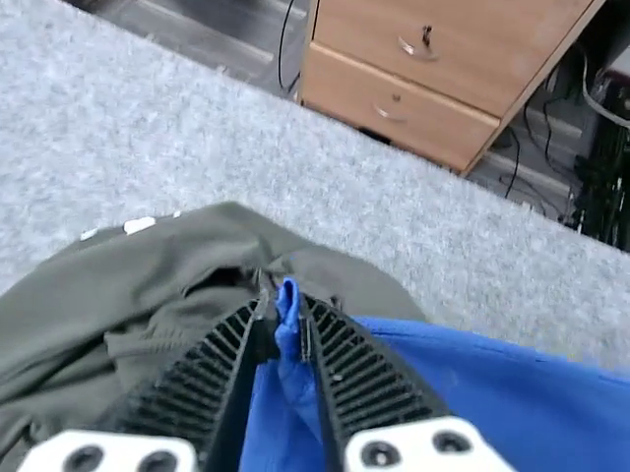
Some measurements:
Q: What distance is the spot at pixel (262, 202) from the camera at?
A: 0.298 metres.
Q: Straight-line distance, the blue shirt at pixel (285, 324) to the spot at pixel (289, 39)?
A: 1.309 metres.
Q: Depth order question: does the blue shirt at pixel (285, 324) come after the olive-green garment at pixel (127, 286) going away from the camera? Return a boolean.
A: False
